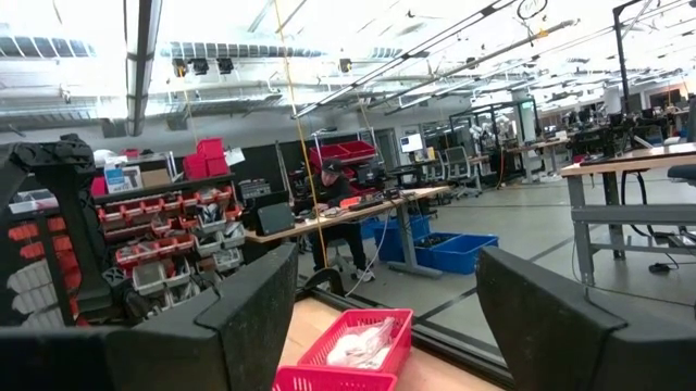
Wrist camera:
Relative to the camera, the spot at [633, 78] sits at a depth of 454 cm.
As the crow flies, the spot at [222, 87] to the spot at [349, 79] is 175 cm.
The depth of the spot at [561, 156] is 496 cm.
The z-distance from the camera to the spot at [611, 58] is 508 cm.
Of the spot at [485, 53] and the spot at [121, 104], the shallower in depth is the spot at [121, 104].
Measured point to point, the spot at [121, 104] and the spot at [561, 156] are 583 cm apart.
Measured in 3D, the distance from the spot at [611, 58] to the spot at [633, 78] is 74 cm.
